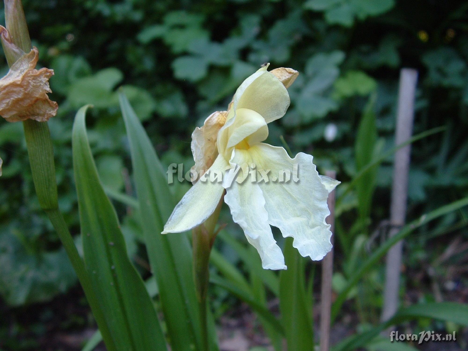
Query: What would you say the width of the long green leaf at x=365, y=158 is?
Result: 0.019m
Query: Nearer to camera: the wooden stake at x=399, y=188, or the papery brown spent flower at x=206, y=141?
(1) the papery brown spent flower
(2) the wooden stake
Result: 1
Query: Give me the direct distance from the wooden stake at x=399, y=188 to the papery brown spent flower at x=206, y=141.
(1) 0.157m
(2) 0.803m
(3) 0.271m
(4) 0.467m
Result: 3
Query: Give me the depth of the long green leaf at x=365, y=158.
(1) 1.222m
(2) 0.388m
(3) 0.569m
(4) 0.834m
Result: 2
